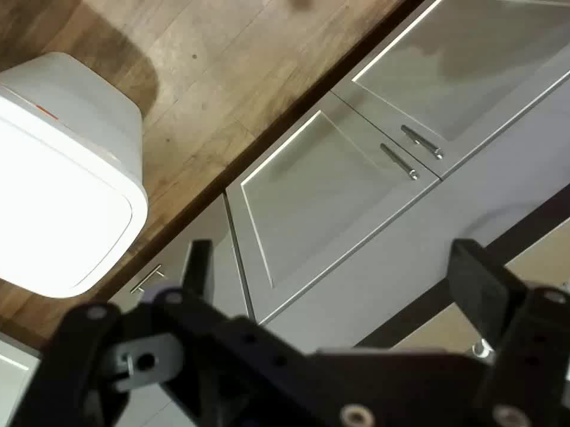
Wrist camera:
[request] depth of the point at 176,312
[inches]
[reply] 4 inches
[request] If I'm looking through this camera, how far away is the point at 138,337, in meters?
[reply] 0.11 meters
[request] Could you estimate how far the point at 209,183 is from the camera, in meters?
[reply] 1.42 meters
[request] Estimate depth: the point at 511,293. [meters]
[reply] 0.13 meters
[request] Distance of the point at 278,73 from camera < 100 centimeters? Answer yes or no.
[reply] no
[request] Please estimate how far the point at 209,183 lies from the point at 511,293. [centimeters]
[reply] 133 centimeters
